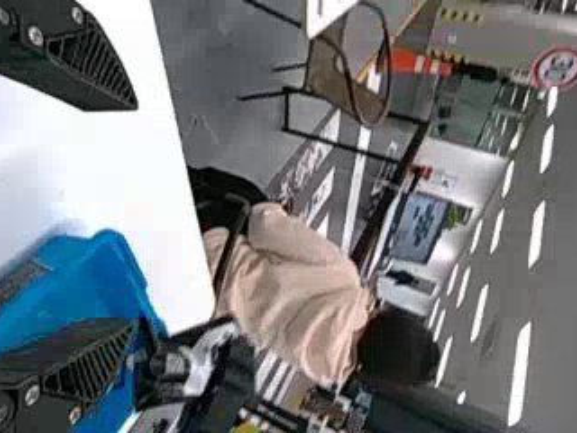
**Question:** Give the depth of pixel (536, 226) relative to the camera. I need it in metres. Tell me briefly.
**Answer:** Depth: 6.00m.

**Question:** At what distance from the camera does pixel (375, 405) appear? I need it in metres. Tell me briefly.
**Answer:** I'd estimate 1.87m.

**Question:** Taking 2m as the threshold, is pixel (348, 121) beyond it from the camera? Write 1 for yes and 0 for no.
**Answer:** 1

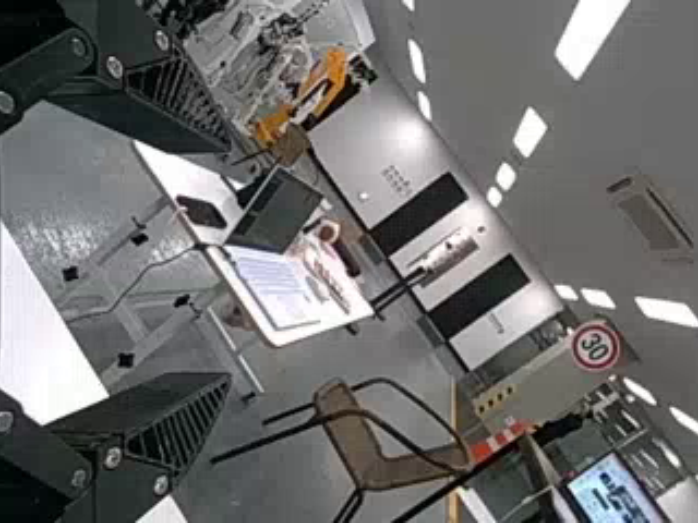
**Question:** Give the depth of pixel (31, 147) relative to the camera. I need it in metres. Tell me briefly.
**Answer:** Depth: 2.14m.

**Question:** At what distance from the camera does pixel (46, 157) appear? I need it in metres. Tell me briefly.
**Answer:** I'd estimate 2.18m.

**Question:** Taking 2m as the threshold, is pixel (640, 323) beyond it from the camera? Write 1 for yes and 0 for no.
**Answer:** 1

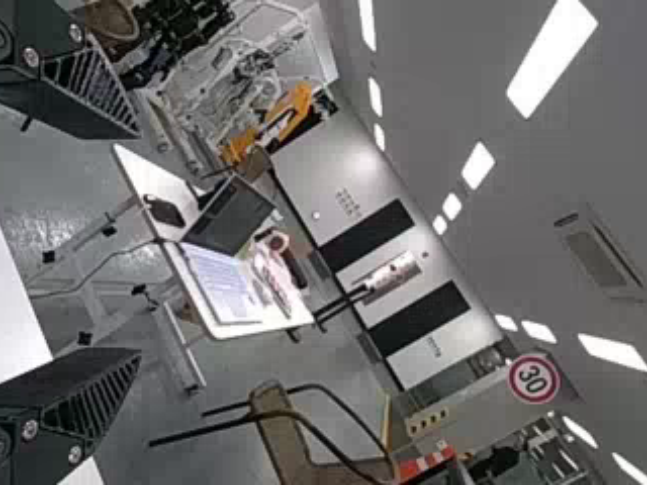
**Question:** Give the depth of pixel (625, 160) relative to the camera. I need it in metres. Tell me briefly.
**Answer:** Depth: 2.88m.

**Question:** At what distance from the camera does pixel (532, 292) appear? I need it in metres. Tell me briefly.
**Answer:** I'd estimate 6.12m.

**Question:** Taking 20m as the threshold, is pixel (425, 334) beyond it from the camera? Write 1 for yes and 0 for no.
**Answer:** 0

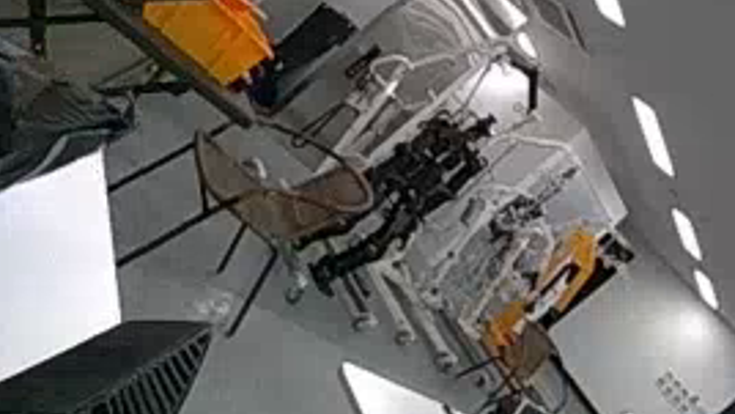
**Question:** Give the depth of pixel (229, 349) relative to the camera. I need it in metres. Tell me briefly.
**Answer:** Depth: 2.33m.

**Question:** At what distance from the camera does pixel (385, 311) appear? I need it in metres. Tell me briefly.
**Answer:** I'd estimate 4.12m.

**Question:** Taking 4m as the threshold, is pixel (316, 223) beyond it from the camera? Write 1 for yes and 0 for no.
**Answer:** 0

